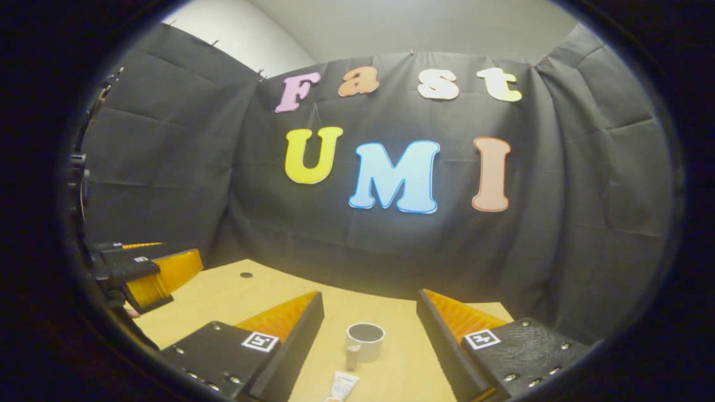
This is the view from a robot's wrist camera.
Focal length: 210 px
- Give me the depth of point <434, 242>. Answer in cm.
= 65.3
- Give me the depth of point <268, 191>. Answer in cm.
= 95.0
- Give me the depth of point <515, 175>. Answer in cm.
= 57.4
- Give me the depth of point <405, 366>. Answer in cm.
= 27.8
